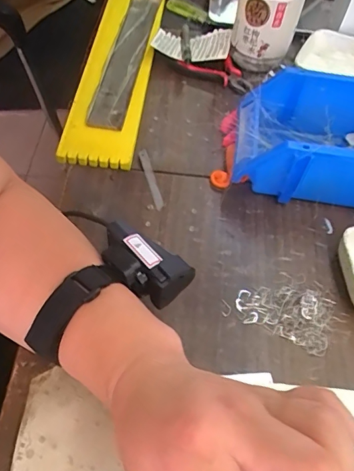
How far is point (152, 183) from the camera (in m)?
0.46
